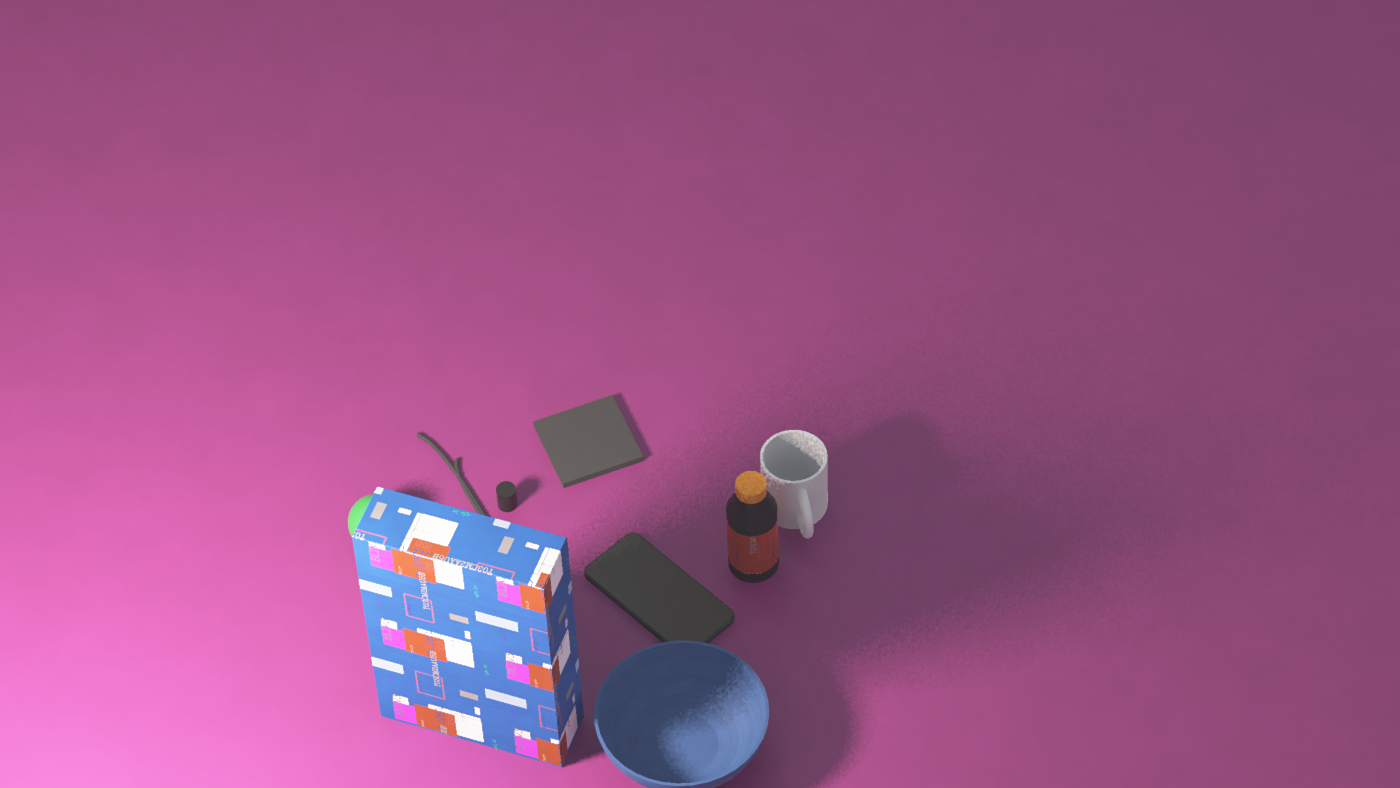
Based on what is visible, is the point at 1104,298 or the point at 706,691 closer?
the point at 706,691

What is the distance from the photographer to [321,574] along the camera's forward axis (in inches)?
160.65

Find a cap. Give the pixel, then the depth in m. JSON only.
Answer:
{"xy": [506, 496], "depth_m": 4.102}

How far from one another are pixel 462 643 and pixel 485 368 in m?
0.490

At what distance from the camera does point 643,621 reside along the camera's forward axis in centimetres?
402.4

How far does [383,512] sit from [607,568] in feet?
1.204

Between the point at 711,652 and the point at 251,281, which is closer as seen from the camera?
the point at 711,652

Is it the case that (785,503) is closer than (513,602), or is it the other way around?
(513,602)

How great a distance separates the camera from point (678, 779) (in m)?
3.911

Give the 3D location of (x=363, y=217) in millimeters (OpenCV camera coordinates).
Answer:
(-356, -187, 4370)

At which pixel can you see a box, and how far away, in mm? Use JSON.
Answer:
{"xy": [470, 625], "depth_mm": 3792}

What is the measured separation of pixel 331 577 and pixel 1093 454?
77.0 centimetres

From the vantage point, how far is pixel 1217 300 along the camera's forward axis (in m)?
4.264

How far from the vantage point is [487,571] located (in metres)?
3.717

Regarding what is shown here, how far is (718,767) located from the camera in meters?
3.918

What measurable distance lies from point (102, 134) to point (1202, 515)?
1.263 metres

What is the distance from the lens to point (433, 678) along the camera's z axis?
3.886m

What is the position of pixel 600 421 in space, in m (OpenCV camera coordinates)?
(-0.101, 0.028, 4.179)

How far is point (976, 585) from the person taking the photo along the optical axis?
13.282 ft
